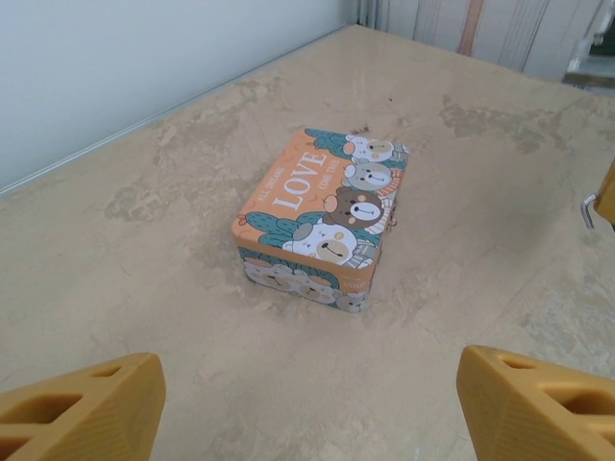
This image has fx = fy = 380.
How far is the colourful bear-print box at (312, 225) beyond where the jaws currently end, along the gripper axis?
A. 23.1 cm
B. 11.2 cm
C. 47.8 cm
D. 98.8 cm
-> A.
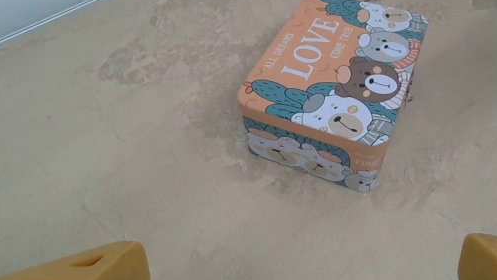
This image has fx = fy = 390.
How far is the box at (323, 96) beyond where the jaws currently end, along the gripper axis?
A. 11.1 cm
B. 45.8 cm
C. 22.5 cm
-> C.
